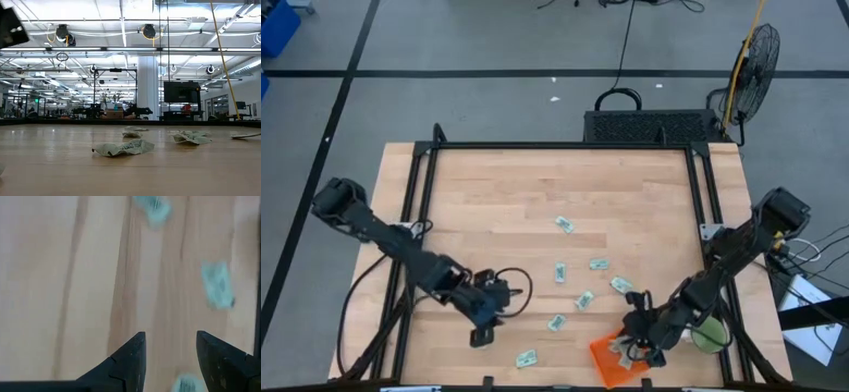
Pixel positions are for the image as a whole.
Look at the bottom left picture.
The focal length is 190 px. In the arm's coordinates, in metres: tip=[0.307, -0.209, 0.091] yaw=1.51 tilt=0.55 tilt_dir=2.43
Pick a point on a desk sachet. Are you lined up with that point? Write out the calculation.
Desk sachet: pixel (183, 389)
Where the gripper would land: (129, 328)
Gap right in the picture ≈ 0.064 m
Gap up in the picture ≈ -0.071 m
Picture right, in the arm's axes = (cos(yaw), sin(yaw)) = (cos(1.51), sin(1.51)) = (0.061, 0.998)
Picture up, in the arm's axes = (-sin(yaw), cos(yaw)) = (-0.998, 0.061)
Move = gap right * picture right + gap up * picture up = 0.064 * (0.061, 0.998) + (-0.071) * (-0.998, 0.061) = (0.075, 0.060) m
Goal = tip + move = (0.307, -0.209) + (0.075, 0.060) = (0.382, -0.149) m
Distance to move = sqrt(0.075^2 + 0.060^2) = 0.096 m
Lined up (within 0.02 m)? 0.096 >= 0.02, so no
